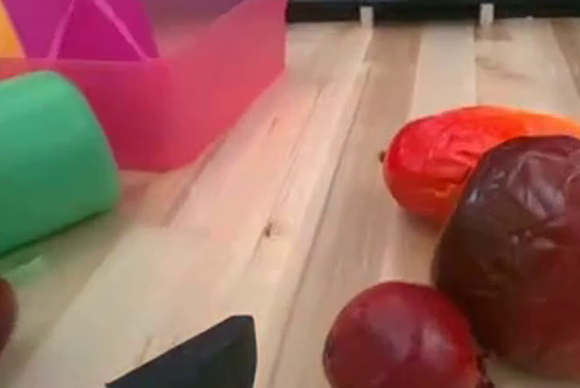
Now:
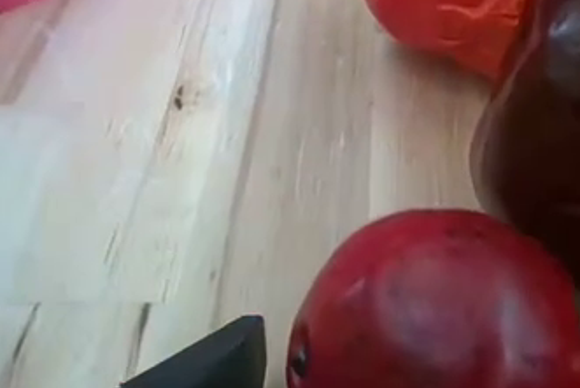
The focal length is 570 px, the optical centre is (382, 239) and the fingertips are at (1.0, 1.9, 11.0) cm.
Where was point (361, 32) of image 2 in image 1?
[382, 202]
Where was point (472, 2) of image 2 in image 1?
[441, 188]
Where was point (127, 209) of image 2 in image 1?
[232, 291]
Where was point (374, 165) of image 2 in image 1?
[382, 276]
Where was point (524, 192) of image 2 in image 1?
[448, 281]
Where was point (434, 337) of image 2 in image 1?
[391, 331]
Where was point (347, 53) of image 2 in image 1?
[373, 213]
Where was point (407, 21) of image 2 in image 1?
[407, 197]
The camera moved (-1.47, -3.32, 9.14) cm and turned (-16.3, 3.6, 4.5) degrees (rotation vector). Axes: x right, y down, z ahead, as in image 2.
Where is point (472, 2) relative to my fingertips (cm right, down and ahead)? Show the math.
Match in image 1: (441, 188)
Lens distortion: small
Corrected for the turn = (441, 188) rotated by (16.3, -3.6, -4.5) degrees = (397, 13)
Disparity in x = 397 - 472 = -75 px
Pixels from centre = 397 - 382 = 15 px
Depth = (focal length * move right - pixels from centre * move ahead) / disparity = (570 * (-1.47) - 15 * 9.14) / (-75) = (-837.9 - 137.1) / (-75) = -975 / (-75) = 13.0 cm
Right of the camera = (x - centre x) * depth / focal length = (472 - 382) * 13.0 / 570 = 2.1 cm
Down from the camera = (y - centre y) * depth / focal length = (2 - 239) * 13.0 / 570 = -5.4 cm
Offset = (right, down, depth) - fingertips = (2.1, -5.4, 13.0) - (1.0, 1.9, 11.0) = (1.1, -7.3, 2.0) cm
Between the fingers? no
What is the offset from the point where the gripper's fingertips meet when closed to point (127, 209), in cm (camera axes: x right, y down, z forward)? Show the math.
Match in image 1: (232, 291)
Lens distortion: small
Corrected for the turn = (232, 291) rotated by (16.3, -3.6, -4.5) degrees = (189, 140)
Disparity in y = 140 - 209 = -69 px
Pixels from centre = 140 - 239 = -99 px
Depth = (focal length * move down - pixels from centre * move ahead) / disparity = (570 * (-3.32) - (-99) * 9.14) / (-69) = (-1892.4 - (-904.86)) / (-69) = -987.54 / (-69) = 14.3 cm
Right of the camera = (x - centre x) * depth / focal length = (127 - 382) * 14.3 / 570 = -6.4 cm
Down from the camera = (y - centre y) * depth / focal length = (209 - 239) * 14.3 / 570 = -0.8 cm
Offset = (right, down, depth) - fingertips = (-6.4, -0.8, 14.3) - (1.0, 1.9, 11.0) = (-7.4, -2.7, 3.3) cm
Between the fingers? no
